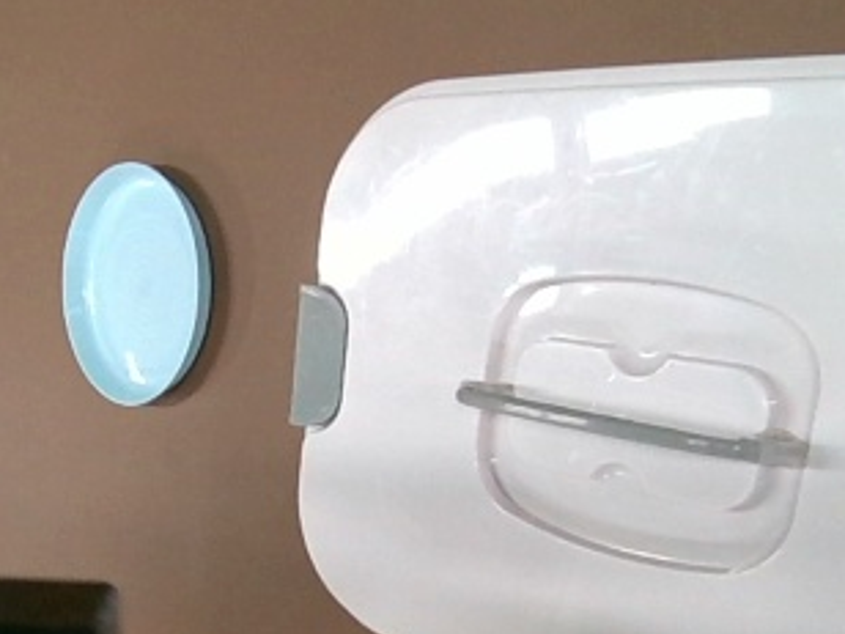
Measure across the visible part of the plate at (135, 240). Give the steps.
Real size ~ 18.0 cm
Edge pixels: (137, 163), (137, 404)
Apparent size = 404 - 163 = 241 px
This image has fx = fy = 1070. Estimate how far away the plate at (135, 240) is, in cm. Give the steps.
Depth = focal length * real size / apparent size = 1070 * 18.0 / 241 = 79.9 cm
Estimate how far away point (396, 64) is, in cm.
62.0
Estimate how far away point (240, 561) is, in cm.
77.2
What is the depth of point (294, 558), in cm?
72.8
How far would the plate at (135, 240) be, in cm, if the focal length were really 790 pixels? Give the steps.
Depth = focal length * real size / apparent size = 790 * 18.0 / 241 = 59.0 cm
